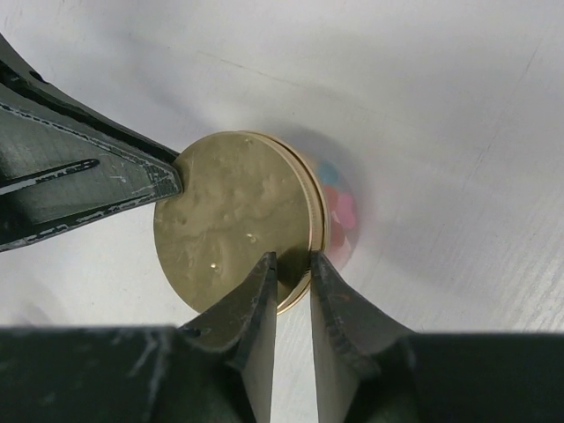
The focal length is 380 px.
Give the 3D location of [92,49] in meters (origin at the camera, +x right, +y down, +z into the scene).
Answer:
(-0.148, -0.126, 0.303)

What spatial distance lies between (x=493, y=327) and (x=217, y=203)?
13.9 cm

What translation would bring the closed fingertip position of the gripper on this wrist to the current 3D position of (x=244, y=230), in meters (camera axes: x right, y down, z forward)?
(-0.021, -0.011, 0.009)

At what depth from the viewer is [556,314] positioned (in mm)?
160

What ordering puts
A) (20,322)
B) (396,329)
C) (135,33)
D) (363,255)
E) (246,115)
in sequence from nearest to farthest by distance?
(396,329), (363,255), (246,115), (135,33), (20,322)

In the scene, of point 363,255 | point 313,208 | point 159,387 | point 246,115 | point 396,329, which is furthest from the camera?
point 246,115

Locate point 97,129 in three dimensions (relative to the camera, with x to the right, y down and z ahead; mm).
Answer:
(-81, -36, 170)

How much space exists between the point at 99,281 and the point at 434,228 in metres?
0.252

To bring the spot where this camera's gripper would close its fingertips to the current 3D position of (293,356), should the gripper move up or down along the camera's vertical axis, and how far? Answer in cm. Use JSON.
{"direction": "down", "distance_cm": 6.6}

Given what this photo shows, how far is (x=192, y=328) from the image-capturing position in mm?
78

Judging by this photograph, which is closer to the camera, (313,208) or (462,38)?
(313,208)

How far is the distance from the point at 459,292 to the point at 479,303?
0.033 feet

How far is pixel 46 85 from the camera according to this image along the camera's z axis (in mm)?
169

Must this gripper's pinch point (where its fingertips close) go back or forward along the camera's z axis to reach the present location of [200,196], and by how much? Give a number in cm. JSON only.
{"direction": "forward", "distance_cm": 1.9}

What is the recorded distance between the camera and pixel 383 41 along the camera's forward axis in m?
0.196

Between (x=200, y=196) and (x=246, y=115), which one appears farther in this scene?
(x=246, y=115)

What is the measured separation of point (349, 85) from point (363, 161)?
0.042 m

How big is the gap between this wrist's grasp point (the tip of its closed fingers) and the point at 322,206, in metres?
0.024

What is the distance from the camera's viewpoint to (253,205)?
15.5cm

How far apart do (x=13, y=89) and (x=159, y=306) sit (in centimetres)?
16.6

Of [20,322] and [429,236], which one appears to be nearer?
[429,236]

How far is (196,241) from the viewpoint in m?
0.169

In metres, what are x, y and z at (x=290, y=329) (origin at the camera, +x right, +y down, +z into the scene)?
(0.005, 0.069, 0.223)

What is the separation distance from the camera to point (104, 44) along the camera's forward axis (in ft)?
0.971

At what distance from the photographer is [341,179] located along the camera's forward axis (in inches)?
8.16

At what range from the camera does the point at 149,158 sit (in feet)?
0.559

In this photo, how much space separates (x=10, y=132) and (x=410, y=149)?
177 mm
